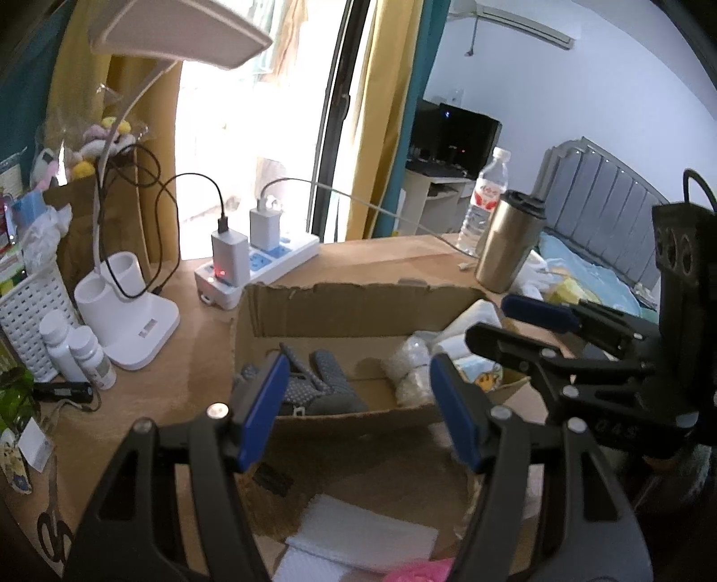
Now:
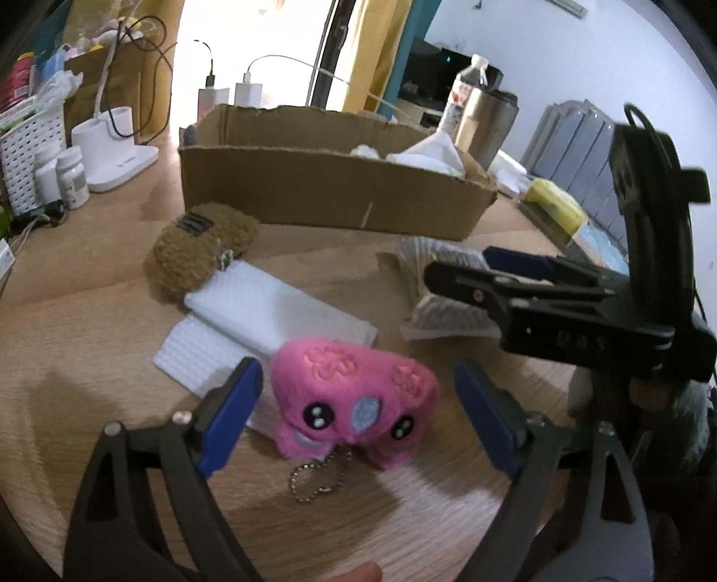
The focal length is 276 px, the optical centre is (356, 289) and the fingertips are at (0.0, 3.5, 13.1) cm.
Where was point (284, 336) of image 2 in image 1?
[376, 557]
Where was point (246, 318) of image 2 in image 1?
[344, 550]
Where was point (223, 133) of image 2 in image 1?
[254, 314]
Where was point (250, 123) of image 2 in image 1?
[283, 305]
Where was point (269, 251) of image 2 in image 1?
[340, 473]
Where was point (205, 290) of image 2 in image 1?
[301, 533]
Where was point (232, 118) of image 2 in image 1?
[263, 299]
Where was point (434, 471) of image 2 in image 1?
out of view
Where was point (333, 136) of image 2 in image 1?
[374, 310]
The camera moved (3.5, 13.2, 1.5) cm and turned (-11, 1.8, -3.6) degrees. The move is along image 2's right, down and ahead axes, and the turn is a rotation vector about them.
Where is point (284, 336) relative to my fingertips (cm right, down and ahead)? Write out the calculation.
Same point in image 1: (376, 557)
Lens distortion: too large to triangulate
Depth by eye ≈ 13.6 cm
Right of the camera ≈ -3.7 cm
Down from the camera ≈ 2.4 cm
From the fingertips = (right, down, depth) - fingertips = (-3.7, 2.4, 13.6) - (0.0, 3.5, 13.1) = (-3.7, -1.1, 0.5) cm
If I closed now, would that point be between the fingertips? maybe
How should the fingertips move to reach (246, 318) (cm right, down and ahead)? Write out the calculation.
Same point in image 1: (344, 550)
Lens distortion: too large to triangulate
Depth by eye ≈ 13.6 cm
Right of the camera ≈ -5.8 cm
Down from the camera ≈ 1.5 cm
From the fingertips = (right, down, depth) - fingertips = (-5.8, 1.5, 13.6) - (0.0, 3.5, 13.1) = (-5.8, -2.0, 0.5) cm
If I closed now, would that point be between the fingertips? no
